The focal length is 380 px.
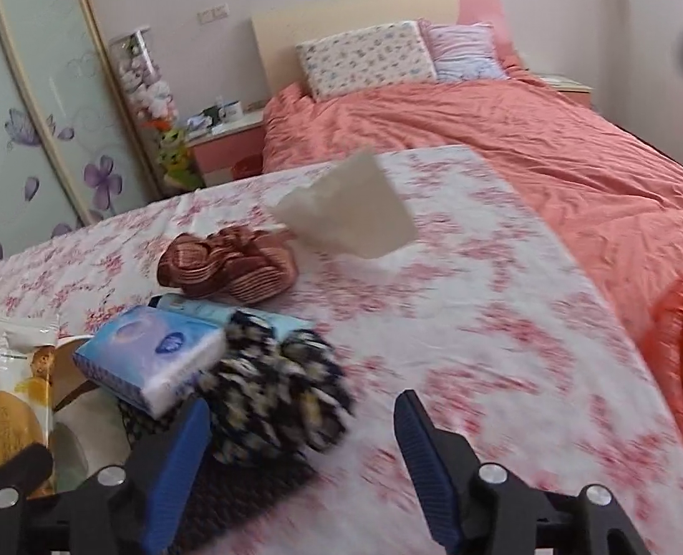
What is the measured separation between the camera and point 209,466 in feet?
0.47

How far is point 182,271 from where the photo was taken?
9.16 inches

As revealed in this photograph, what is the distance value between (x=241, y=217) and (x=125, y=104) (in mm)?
2185

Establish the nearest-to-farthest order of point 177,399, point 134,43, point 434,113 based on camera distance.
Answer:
1. point 177,399
2. point 434,113
3. point 134,43

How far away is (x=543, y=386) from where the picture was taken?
17.0 cm

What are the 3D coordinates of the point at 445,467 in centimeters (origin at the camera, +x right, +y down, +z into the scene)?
(2.5, 4.3, 7.9)

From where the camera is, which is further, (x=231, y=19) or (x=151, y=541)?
(x=231, y=19)

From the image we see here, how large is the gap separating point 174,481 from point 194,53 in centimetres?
235.8

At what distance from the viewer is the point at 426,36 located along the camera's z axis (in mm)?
1791

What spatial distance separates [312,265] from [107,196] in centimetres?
186.2

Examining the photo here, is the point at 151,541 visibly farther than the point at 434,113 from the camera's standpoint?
No

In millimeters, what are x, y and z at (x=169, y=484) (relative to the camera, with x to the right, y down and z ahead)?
(-40, 49, 75)

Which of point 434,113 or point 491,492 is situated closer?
point 491,492

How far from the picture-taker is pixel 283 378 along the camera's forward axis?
140 mm

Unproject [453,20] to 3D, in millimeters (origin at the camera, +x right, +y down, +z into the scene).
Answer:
(684, -1504, 1803)

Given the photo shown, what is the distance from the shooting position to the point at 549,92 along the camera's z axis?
155.5 cm

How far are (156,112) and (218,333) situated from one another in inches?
84.80

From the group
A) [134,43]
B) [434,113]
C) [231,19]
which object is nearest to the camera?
[434,113]

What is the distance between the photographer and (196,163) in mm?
2087

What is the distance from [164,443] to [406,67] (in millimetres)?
2087

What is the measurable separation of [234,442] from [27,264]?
493 mm

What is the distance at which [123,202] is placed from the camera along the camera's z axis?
182.0cm

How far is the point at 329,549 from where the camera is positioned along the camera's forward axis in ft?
0.41
